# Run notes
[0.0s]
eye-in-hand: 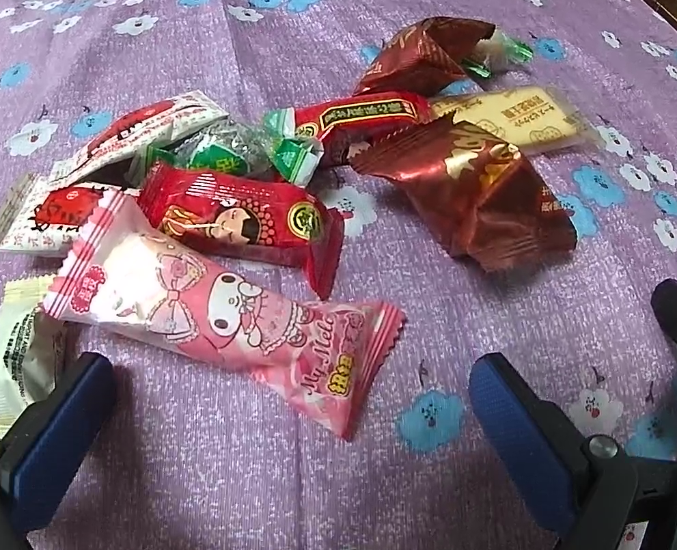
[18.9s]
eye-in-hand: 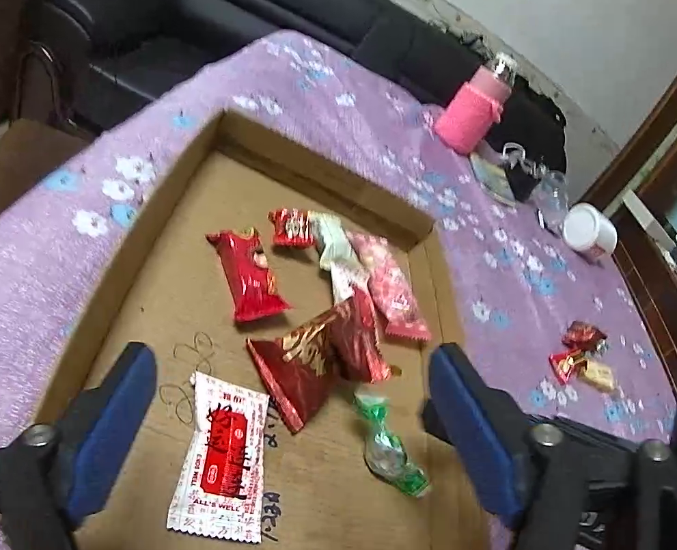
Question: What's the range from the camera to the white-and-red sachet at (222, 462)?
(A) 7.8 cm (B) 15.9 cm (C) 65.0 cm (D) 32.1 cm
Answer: B

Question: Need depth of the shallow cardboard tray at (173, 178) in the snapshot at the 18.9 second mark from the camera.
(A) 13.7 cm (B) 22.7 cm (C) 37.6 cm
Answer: B

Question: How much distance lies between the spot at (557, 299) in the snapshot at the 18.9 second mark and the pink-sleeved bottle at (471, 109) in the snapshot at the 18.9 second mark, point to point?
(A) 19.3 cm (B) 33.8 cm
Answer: B

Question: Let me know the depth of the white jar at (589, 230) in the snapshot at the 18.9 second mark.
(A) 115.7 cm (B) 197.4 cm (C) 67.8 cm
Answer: C

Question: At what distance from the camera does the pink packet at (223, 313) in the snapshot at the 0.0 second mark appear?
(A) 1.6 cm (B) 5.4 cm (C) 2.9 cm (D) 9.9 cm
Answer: D

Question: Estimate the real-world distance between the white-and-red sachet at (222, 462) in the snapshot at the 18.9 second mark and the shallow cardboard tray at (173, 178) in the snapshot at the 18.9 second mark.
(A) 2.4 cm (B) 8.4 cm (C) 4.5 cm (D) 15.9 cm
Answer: D

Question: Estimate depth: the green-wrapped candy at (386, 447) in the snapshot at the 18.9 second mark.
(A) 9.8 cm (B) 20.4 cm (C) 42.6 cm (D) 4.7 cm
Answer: B

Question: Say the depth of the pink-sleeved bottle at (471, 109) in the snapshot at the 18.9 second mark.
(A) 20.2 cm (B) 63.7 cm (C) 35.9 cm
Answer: B

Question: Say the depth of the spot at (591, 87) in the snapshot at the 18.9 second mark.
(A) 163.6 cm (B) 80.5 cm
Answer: A

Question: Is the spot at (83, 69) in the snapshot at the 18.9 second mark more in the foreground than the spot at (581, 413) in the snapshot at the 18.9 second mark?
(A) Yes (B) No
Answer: B

